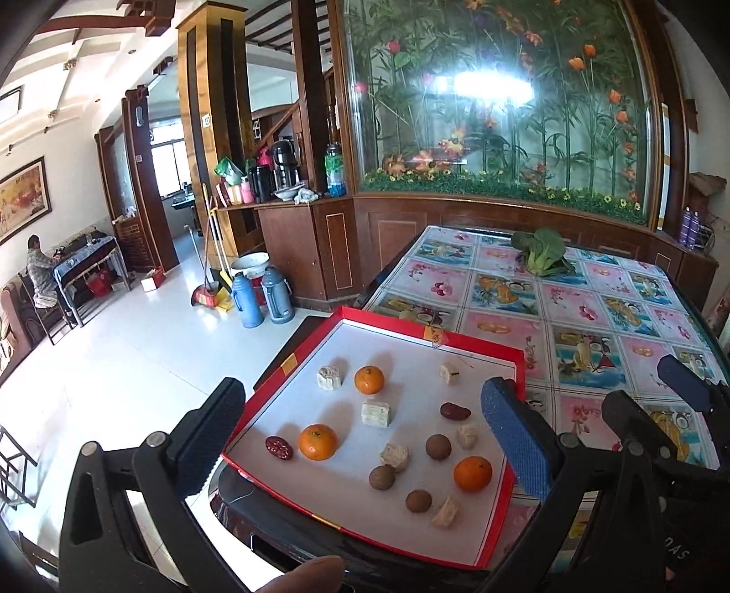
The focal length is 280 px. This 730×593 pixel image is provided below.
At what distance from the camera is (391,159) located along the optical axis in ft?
4.49

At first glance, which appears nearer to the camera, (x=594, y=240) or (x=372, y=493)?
(x=372, y=493)

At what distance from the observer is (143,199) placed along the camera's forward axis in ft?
7.75

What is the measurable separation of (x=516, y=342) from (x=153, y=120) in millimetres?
5560

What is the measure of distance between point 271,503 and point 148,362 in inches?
72.39

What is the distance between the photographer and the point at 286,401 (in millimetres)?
289

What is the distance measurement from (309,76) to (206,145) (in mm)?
895

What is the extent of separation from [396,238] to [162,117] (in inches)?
192.77

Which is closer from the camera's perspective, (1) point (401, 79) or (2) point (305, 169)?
(1) point (401, 79)

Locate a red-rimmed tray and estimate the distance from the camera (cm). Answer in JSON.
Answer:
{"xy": [414, 441], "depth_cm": 24.1}

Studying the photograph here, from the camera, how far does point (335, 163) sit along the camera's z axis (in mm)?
1382

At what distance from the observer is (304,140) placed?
1397 millimetres

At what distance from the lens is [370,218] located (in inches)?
59.52

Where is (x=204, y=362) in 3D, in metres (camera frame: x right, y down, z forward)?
(-0.925, 0.360, 1.432)

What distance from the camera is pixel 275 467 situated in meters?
0.22

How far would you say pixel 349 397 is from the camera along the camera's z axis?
0.29 metres

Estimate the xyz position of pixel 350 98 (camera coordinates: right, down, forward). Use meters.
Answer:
(-0.063, -1.102, 1.242)

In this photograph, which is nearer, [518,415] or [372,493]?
[518,415]

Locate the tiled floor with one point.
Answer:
(114,365)
